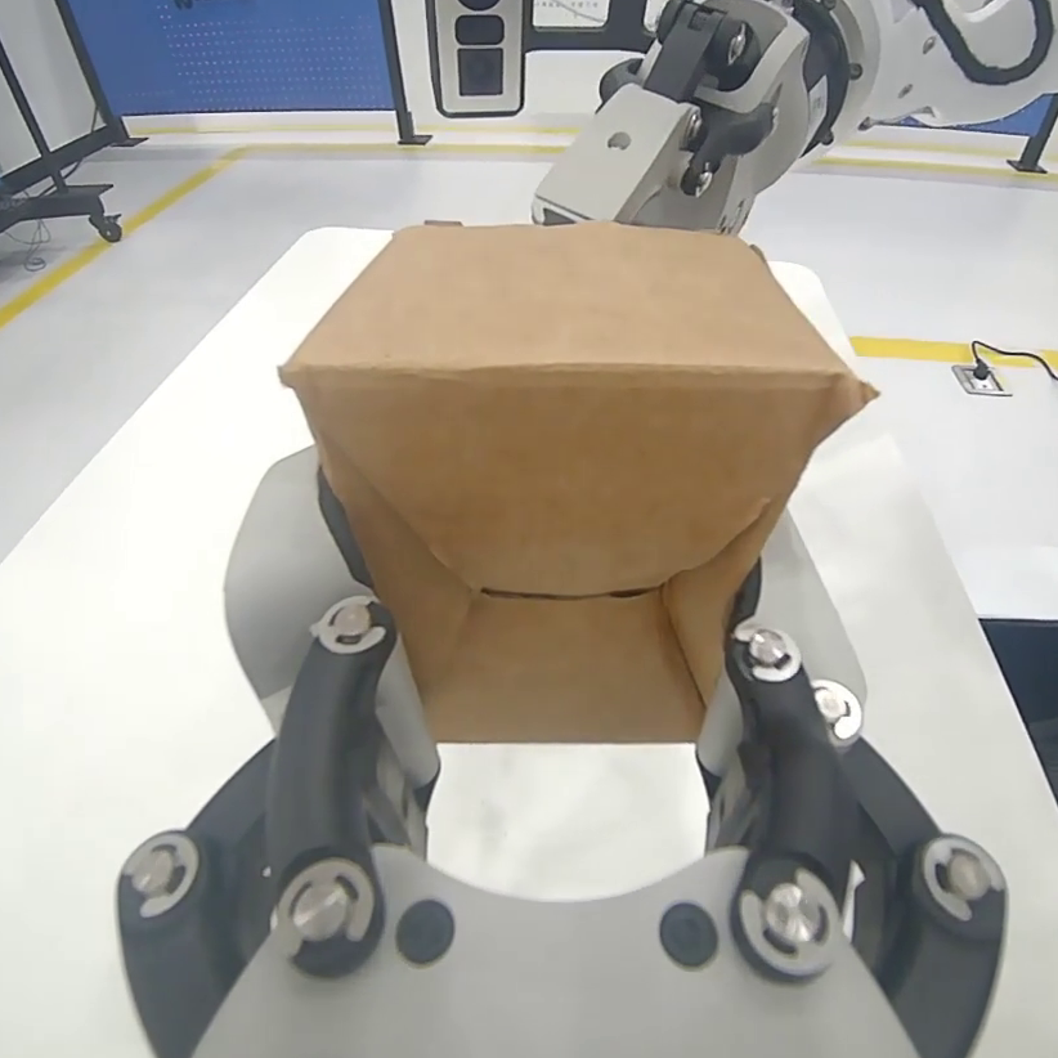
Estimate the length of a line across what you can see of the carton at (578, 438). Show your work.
True size: about 10.0 cm
Opposite edges: (578, 227), (578, 742)
Size in pixels = 742 - 227 = 515 px
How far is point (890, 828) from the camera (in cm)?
7.3
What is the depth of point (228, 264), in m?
2.032
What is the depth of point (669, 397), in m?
0.081
